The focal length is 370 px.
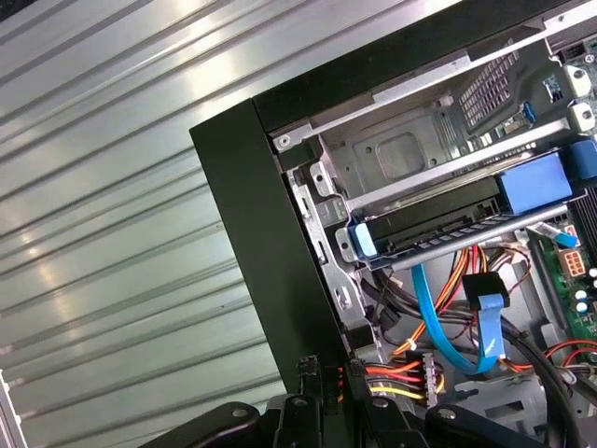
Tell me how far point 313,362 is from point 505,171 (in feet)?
0.404

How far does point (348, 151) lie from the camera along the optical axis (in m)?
0.334

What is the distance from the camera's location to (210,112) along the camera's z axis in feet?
1.191

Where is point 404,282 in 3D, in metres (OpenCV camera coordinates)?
(0.096, 0.048, 0.333)

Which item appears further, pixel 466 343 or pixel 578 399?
pixel 466 343

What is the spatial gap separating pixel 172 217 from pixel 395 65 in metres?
0.280

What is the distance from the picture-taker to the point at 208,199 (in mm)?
369

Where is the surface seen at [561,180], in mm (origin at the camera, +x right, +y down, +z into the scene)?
(121, -22, 167)

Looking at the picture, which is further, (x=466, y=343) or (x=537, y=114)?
(x=466, y=343)

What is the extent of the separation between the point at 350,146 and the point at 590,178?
19.6cm

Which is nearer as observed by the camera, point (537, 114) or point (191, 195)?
point (537, 114)

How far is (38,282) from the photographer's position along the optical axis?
405 mm

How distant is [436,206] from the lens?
182mm

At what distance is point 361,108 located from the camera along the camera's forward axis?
0.172 metres

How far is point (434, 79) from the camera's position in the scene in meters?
0.165

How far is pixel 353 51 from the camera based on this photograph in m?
0.164

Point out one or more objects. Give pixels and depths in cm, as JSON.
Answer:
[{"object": "disk", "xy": [429, 232], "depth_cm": 18.3}]

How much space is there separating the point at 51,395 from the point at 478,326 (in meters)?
0.461
